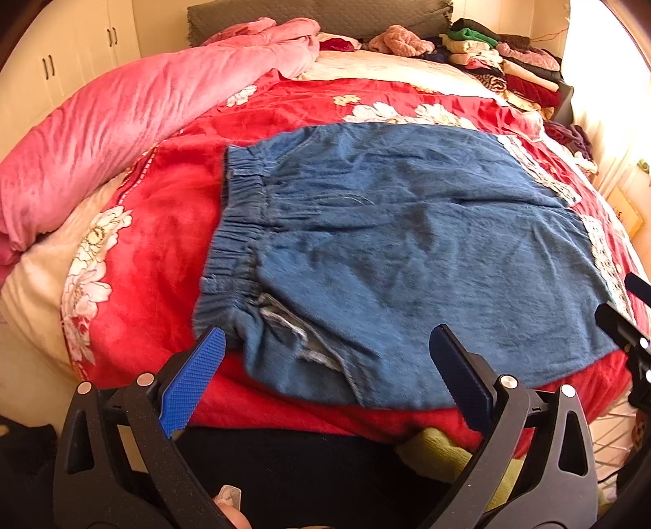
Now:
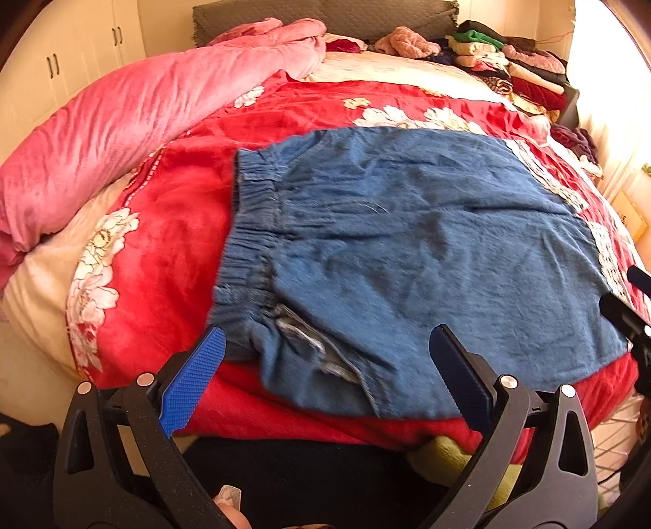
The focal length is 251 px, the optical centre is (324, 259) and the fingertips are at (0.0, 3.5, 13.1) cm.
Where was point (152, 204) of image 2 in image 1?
[145, 201]
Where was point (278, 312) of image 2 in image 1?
[261, 300]
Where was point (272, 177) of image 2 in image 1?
[261, 172]
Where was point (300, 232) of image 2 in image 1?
[286, 224]
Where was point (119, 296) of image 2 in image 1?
[112, 290]
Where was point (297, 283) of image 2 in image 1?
[281, 272]
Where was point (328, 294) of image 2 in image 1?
[312, 283]
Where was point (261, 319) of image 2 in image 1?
[245, 308]
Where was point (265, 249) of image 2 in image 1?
[251, 241]
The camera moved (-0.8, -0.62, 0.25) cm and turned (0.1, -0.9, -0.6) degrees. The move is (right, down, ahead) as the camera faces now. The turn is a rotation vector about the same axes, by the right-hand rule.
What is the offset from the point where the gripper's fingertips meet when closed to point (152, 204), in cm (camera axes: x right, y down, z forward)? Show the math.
Same point in image 1: (145, 201)
Lens distortion: too large to triangulate
Depth ≈ 24.3 cm
Right of the camera ≈ -20.5 cm
Down from the camera ≈ -6.5 cm
Offset = (right, down, depth) - fingertips = (-20.5, -6.5, 24.3) - (0.0, 3.5, 13.1) = (-20.5, -10.0, 11.2) cm
Between the fingers? no
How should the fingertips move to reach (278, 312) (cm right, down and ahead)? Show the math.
Same point in image 1: (261, 300)
Lens distortion: too large to triangulate
Depth ≈ 14.1 cm
Right of the camera ≈ -2.7 cm
Down from the camera ≈ 3.1 cm
Offset = (right, down, depth) - fingertips = (-2.7, 3.1, 14.1) - (0.0, 3.5, 13.1) = (-2.7, -0.4, 1.0) cm
Between the fingers? maybe
